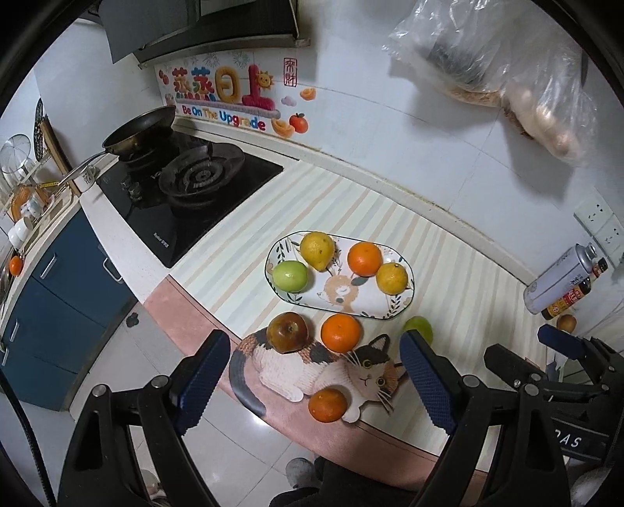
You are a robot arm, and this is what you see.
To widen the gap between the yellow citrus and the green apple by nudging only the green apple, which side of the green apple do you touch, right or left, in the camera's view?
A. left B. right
B
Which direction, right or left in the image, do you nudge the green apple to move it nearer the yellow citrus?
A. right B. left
A
